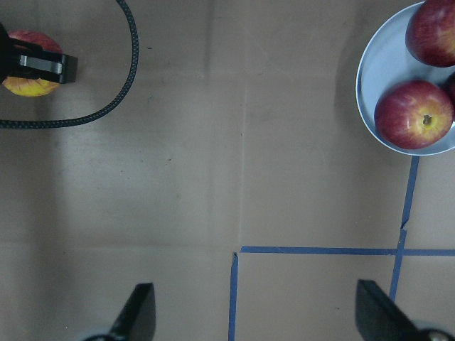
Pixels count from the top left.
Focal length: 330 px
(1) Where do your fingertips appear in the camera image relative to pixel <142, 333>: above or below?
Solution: In the camera image, the fingertips are above pixel <142, 333>.
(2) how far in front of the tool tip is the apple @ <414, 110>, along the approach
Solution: That'd be 0.211 meters.
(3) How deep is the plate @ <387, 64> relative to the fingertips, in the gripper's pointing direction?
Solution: Looks like 0.264 meters.
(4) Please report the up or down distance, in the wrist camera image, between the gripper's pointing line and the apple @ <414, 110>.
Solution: Should be 0.103 meters up.
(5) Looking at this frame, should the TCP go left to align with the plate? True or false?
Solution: False.
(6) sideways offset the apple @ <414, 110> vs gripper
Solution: My estimate is 0.188 meters to the right.
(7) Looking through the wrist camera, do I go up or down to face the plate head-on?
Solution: I'd say up.
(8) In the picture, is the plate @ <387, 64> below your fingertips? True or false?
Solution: False.
